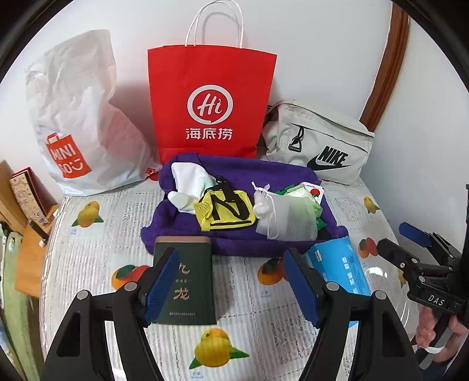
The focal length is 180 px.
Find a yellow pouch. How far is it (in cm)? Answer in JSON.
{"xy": [229, 211], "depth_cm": 30.7}
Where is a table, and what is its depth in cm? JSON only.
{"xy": [97, 243], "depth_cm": 26.1}
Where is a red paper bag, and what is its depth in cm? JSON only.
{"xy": [211, 103], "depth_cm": 29.4}
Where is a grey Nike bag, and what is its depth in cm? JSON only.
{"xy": [319, 144], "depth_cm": 38.3}
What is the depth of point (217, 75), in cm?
25.3
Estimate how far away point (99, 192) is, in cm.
31.2
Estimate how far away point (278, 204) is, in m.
0.329
